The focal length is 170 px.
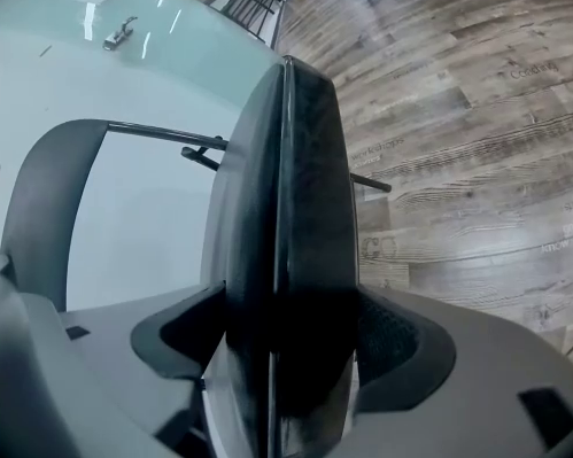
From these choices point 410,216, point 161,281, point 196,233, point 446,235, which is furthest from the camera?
point 196,233

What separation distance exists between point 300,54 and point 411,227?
1.439 metres

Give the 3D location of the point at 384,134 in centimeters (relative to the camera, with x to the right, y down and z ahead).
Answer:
(34.0, -31.5, 49.5)

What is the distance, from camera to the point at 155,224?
598 mm

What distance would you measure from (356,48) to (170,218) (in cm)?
123.0

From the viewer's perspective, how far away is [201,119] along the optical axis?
732mm

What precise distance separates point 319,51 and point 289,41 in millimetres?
716

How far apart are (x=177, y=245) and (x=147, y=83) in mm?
795

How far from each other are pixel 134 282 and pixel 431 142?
110.2 cm

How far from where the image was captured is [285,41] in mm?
1161

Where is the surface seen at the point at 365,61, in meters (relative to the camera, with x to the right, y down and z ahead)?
(0.378, -0.766, 0.541)

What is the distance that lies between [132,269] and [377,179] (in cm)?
92.3

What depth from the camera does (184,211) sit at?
681 millimetres

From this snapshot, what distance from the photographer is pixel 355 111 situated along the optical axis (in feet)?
1.914

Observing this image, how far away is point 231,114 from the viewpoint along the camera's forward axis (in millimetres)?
855

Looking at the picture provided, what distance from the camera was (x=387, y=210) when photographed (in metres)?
0.482

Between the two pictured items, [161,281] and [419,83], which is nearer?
[419,83]

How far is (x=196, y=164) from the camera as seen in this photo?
0.724 m

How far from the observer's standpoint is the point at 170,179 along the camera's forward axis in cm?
64.1

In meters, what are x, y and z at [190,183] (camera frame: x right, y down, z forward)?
(-0.435, -0.197, 0.702)

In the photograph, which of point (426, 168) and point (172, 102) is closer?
point (426, 168)

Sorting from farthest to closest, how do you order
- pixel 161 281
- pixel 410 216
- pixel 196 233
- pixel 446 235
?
pixel 196 233 → pixel 161 281 → pixel 410 216 → pixel 446 235

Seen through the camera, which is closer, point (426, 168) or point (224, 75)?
point (426, 168)
